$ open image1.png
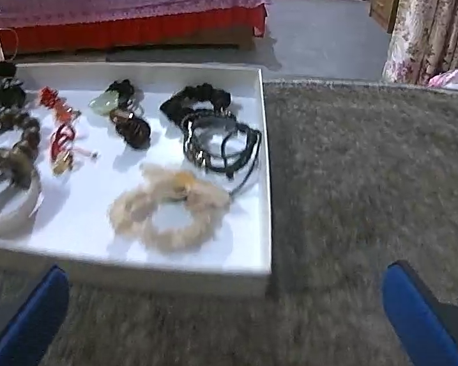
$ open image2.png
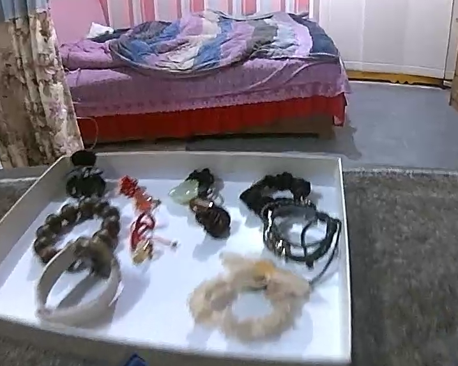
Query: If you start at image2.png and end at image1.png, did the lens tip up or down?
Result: down
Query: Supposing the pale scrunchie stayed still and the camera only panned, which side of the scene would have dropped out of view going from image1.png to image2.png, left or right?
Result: right
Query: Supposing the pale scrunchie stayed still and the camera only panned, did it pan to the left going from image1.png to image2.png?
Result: yes
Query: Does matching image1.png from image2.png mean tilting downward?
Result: yes
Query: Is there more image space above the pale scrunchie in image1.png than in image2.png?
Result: no
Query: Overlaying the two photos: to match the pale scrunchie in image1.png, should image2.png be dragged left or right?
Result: left
